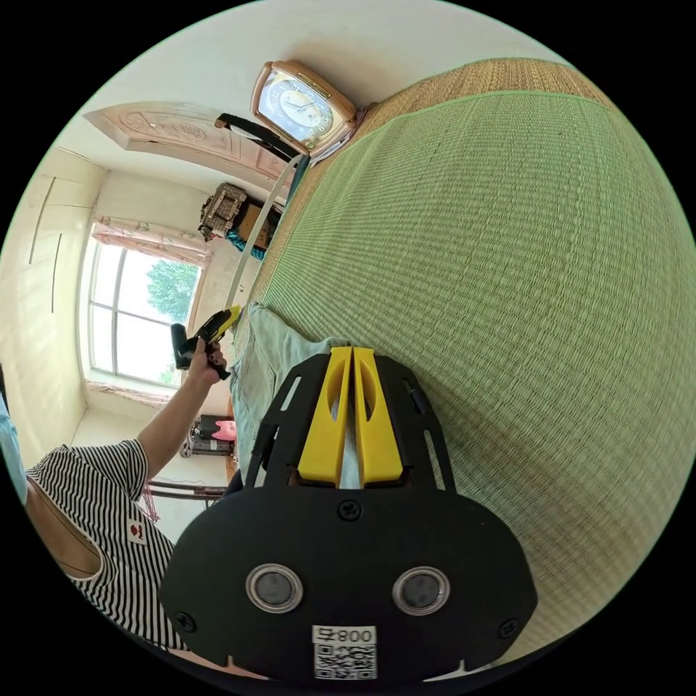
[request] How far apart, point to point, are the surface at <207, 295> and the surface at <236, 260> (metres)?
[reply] 0.627 meters
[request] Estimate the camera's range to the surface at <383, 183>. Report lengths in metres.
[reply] 0.225 meters
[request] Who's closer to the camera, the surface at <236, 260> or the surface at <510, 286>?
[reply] The surface at <510, 286>
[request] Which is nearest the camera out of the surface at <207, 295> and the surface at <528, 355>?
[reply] The surface at <528, 355>
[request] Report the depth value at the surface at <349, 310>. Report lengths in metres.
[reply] 0.229 meters
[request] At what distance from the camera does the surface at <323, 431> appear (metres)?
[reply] 0.072 meters
